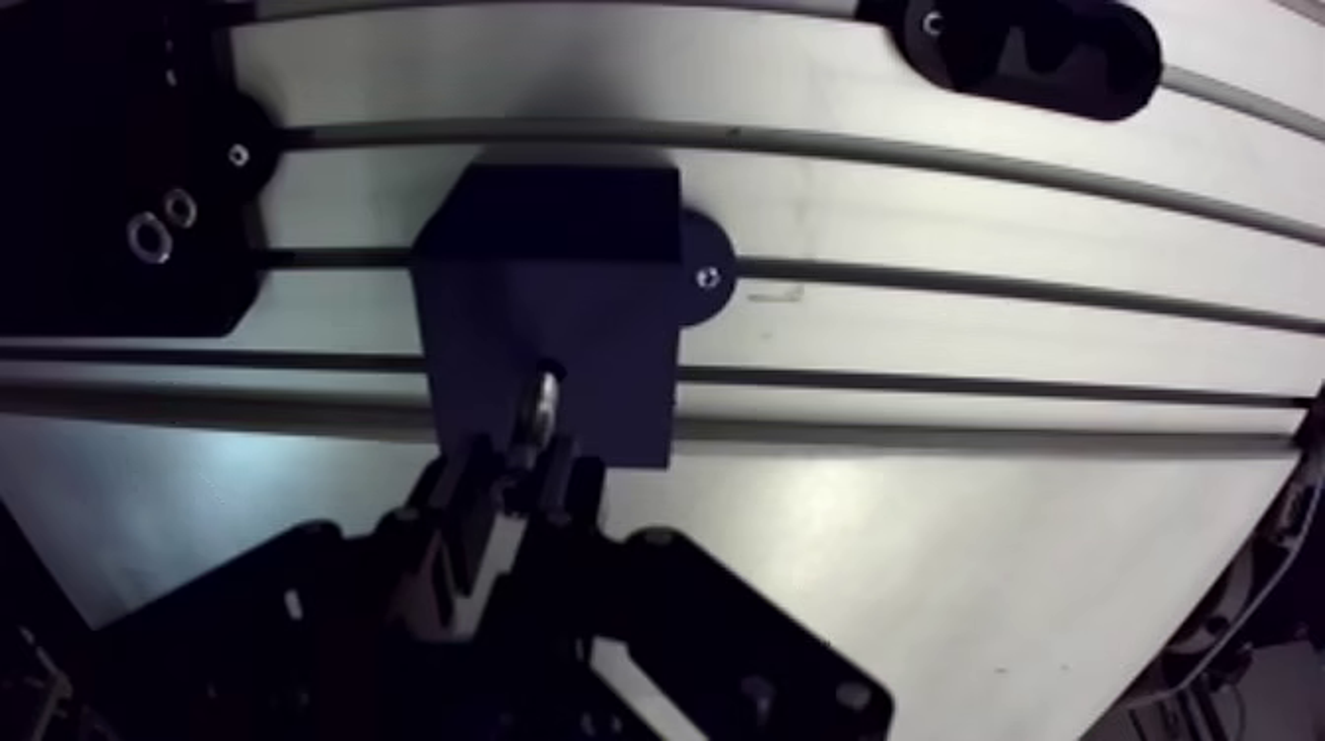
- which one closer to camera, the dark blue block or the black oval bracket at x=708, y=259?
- Weighing the dark blue block against the black oval bracket at x=708, y=259 for camera distance, the nearer is the dark blue block.
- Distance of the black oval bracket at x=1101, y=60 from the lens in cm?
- In camera coordinates, the black oval bracket at x=1101, y=60 has a depth of 18 centimeters.
